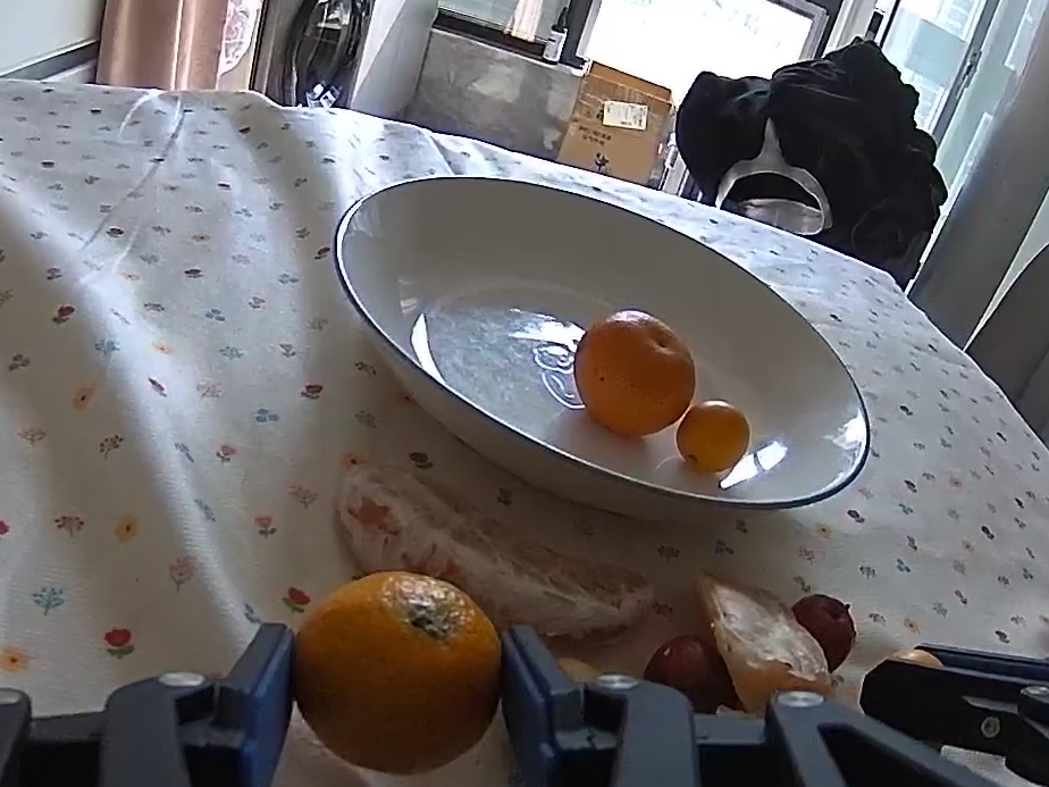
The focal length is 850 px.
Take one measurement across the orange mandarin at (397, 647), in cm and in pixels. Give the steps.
True size ≈ 3.5 cm
Opposite edges: (397, 570), (397, 775)
Apparent size = 775 - 570 = 205 px
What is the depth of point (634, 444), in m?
0.286
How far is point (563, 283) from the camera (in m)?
0.357
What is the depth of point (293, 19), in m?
1.576
